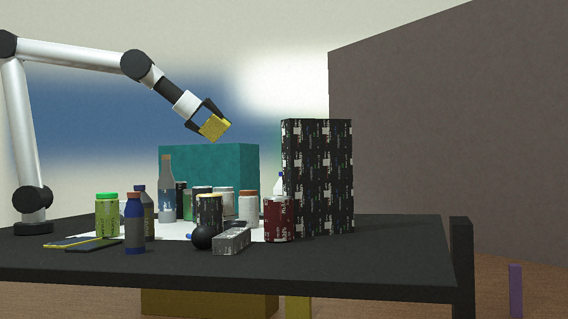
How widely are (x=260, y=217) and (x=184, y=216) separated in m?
0.27

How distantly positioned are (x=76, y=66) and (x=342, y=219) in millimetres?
892

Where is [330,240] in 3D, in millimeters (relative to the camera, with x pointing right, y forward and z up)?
(115, 1242, -200)

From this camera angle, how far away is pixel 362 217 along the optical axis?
1715mm

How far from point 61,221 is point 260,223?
30.36 inches

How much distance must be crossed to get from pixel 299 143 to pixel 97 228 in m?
0.60

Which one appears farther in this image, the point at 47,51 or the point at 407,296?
the point at 47,51

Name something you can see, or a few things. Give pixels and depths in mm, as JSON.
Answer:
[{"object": "can", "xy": [210, 211], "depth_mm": 1203}, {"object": "ball", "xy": [203, 237], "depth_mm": 1120}, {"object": "jar", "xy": [107, 215], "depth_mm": 1360}, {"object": "phone", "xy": [71, 242], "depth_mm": 1250}]

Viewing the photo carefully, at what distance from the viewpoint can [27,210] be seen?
1463 millimetres

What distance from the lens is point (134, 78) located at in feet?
4.70

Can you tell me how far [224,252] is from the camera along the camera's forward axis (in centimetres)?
107.2

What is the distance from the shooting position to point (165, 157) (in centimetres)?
169.5

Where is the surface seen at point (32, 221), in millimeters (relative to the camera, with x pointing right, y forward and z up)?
(-740, 1478, -182)

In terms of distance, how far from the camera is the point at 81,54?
57.32 inches

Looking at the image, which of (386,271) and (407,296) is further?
(386,271)

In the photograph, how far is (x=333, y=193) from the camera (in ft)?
4.38

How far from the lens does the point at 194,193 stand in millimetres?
1634

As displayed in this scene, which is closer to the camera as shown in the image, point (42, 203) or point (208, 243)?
point (208, 243)
